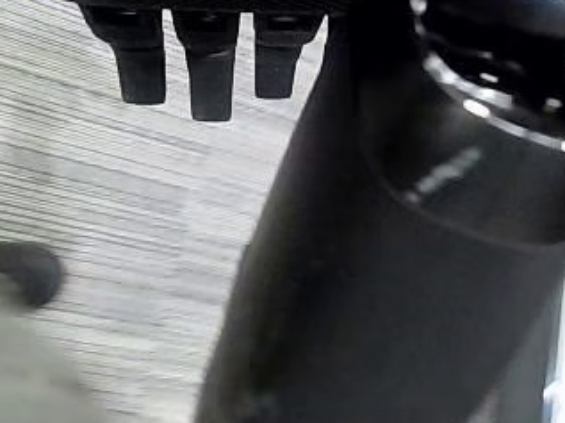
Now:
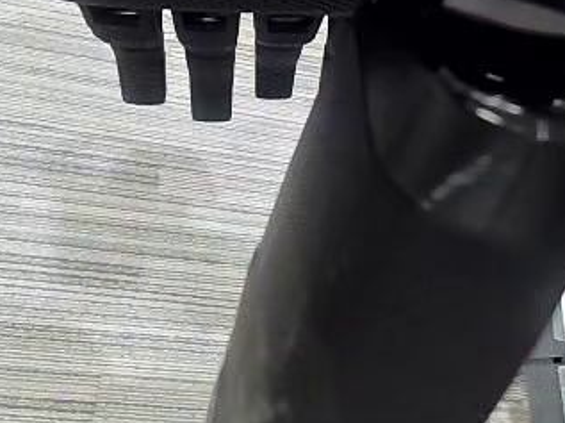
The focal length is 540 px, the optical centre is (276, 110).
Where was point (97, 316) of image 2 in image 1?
hidden
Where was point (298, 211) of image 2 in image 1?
on the gripper
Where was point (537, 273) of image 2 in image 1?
on the gripper
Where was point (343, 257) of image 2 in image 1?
on the gripper
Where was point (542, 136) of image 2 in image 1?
on the gripper
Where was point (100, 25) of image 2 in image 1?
on the gripper
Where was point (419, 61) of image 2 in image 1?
on the gripper
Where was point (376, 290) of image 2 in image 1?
on the gripper
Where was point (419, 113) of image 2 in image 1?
on the gripper
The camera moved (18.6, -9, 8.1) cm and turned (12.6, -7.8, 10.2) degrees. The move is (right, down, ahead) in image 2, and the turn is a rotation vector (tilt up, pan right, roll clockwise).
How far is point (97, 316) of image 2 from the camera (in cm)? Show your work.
Match in image 1: hidden, so can't triangulate
Depth ≈ 49.1 cm
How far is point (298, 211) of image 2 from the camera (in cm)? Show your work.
Match in image 1: it moves with the camera, so can't triangulate
Depth ≈ 8.3 cm
